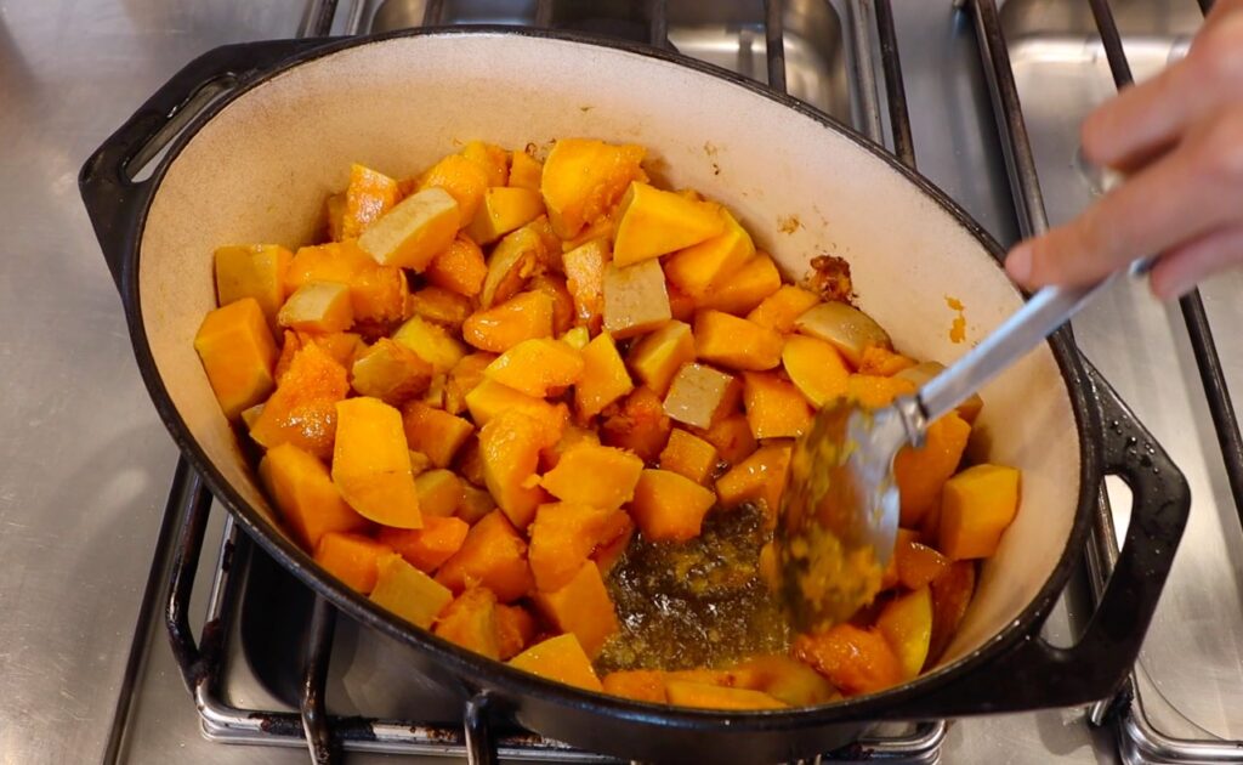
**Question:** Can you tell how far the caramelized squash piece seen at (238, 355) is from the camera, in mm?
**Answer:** 497 mm

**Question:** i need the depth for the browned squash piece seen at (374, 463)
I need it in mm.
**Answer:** 477 mm

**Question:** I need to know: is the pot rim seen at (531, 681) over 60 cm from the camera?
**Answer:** no

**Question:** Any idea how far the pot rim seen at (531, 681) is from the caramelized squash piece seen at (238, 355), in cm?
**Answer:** 17.3 cm

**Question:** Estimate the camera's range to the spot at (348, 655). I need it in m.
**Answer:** 0.503 m

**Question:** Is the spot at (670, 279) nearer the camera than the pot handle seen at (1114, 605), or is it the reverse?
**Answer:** the pot handle seen at (1114, 605)

